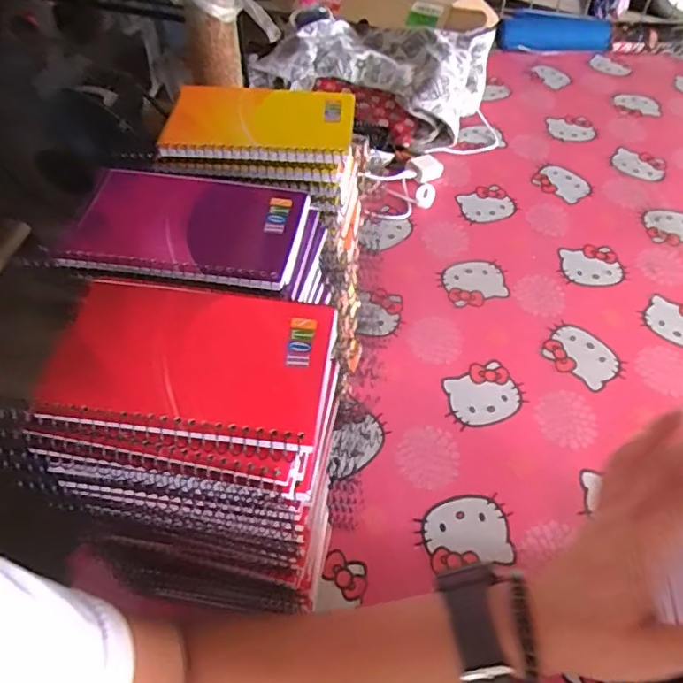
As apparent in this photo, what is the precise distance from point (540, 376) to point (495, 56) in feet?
2.340

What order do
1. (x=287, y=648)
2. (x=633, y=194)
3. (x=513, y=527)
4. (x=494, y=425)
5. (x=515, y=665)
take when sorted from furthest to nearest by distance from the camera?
1. (x=633, y=194)
2. (x=494, y=425)
3. (x=513, y=527)
4. (x=287, y=648)
5. (x=515, y=665)

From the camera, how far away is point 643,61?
1.049 metres

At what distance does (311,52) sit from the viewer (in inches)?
33.01

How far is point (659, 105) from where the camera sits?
0.960 metres

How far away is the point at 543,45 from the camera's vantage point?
1061mm

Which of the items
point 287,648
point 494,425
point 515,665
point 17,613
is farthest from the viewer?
point 494,425

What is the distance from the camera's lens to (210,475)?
25.8cm

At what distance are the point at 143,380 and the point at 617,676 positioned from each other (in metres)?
0.267

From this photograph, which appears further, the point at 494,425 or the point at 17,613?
the point at 494,425

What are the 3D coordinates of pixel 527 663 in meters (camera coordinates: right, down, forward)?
(0.094, 0.163, 0.279)

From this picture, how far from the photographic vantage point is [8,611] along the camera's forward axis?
0.818 feet

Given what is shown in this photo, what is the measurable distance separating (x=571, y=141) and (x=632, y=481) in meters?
0.746

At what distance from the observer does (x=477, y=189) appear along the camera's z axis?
798 millimetres

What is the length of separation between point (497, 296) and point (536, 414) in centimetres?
16.6

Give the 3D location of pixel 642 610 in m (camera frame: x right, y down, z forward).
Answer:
(0.141, 0.126, 0.258)

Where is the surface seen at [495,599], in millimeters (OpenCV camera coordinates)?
(84, 140, 301)

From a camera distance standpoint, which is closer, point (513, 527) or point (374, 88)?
point (513, 527)

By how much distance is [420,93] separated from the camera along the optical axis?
775mm

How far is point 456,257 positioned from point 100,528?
1.723ft

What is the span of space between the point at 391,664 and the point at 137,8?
1.926 m

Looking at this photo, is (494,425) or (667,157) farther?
(667,157)

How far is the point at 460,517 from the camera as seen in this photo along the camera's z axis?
1.691ft
